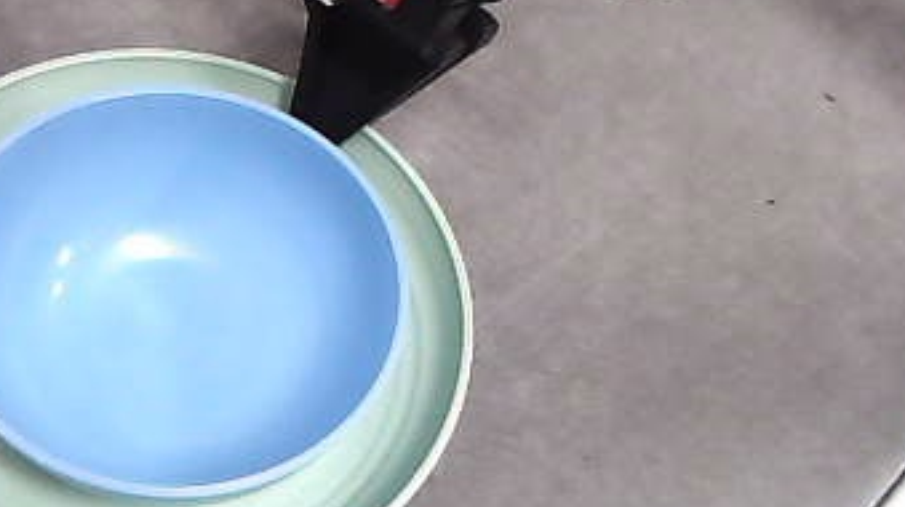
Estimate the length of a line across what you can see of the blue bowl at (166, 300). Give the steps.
Physical span ≈ 13.7 cm
Edges: (166, 92), (166, 494)
Apparent span = 494 - 92 = 402 px
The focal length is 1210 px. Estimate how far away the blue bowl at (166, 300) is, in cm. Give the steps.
Distance from the camera = focal length × physical span / apparent span = 1210 × 13.7 / 402 = 41.2 cm
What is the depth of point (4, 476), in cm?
36.6
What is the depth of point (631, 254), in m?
0.485
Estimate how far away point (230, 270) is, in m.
0.428
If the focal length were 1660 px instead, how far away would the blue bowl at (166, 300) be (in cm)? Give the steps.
Distance from the camera = focal length × physical span / apparent span = 1660 × 13.7 / 402 = 56.6 cm
